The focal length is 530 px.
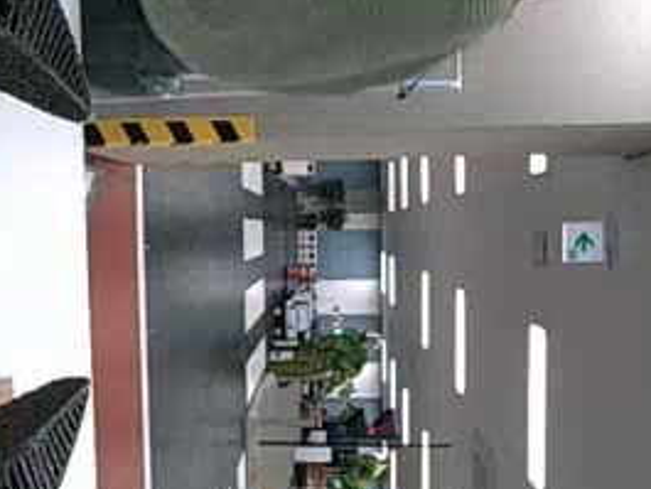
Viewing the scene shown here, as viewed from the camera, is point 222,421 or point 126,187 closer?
point 126,187

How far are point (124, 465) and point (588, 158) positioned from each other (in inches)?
127.58

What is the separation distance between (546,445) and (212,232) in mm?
3313

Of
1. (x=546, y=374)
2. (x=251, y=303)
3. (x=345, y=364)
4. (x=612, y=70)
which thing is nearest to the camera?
(x=612, y=70)

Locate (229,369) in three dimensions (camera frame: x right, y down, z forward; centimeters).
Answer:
(-103.8, 135.3, 568.3)

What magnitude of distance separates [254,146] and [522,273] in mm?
2945

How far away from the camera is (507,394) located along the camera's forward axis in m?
4.891

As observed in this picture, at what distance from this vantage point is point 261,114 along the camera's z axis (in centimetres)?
211.6

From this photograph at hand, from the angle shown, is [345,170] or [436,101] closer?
[436,101]

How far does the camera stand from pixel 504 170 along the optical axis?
4.908m

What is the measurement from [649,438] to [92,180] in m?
2.936

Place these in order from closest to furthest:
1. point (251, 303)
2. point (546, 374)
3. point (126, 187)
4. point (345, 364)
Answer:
point (126, 187)
point (546, 374)
point (251, 303)
point (345, 364)

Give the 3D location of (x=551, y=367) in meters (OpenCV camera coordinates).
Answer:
(1.628, 0.890, 3.914)

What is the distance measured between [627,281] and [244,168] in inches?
195.36

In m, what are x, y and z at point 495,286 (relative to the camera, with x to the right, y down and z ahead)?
(1.629, 0.405, 5.224)

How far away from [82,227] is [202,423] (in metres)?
4.252

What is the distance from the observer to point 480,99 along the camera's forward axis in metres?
2.099

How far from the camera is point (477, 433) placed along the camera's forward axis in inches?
231.22

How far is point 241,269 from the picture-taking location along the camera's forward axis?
6.612m

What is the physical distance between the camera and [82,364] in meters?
0.636

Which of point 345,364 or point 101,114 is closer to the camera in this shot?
point 101,114

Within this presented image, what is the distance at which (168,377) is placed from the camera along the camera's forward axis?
3591mm

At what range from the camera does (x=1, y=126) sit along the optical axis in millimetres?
490
